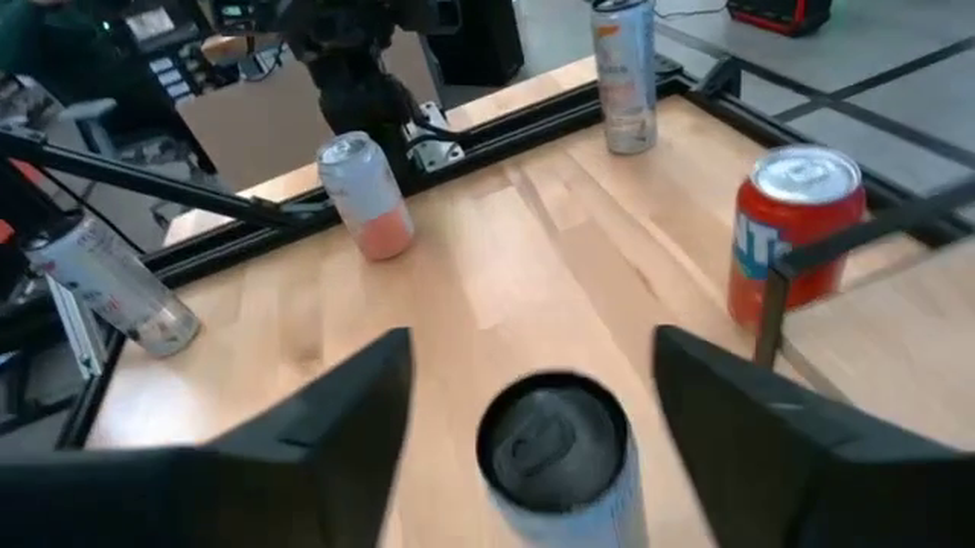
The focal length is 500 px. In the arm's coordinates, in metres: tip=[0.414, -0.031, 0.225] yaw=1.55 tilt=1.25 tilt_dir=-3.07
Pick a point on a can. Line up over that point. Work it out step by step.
Can: at (556, 446)
Going straight down, the gripper lands at: (582, 505)
Gap right in the picture ≈ -0.005 m
Gap up in the picture ≈ 0.020 m
Picture right, in the arm's axes = (cos(yaw), sin(yaw)) = (cos(1.55), sin(1.55)) = (0.021, 1.000)
Picture up, in the arm's axes = (-sin(yaw), cos(yaw)) = (-1.000, 0.021)
Move = gap right * picture right + gap up * picture up = -0.005 * (0.021, 1.000) + 0.020 * (-1.000, 0.021) = (-0.020, -0.005) m
Target = tip + move = (0.414, -0.031) + (-0.020, -0.005) = (0.394, -0.036) m
Length of the move = sqrt((-0.020)^2 + (-0.005)^2) = 0.021 m
Lined up before the move (within 0.02 m)? 0.021 >= 0.02, so no
